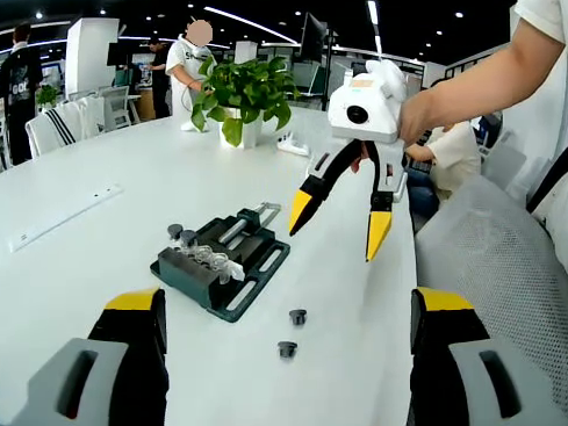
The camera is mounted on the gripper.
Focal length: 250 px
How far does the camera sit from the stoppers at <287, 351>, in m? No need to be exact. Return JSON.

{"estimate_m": 0.21}

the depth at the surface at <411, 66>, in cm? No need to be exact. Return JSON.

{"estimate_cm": 412}

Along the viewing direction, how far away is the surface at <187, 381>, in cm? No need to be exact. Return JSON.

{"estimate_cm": 17}

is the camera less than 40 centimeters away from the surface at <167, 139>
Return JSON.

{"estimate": false}

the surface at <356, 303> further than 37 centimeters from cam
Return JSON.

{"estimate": false}

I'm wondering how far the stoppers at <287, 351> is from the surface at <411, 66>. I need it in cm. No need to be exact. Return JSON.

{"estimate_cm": 582}

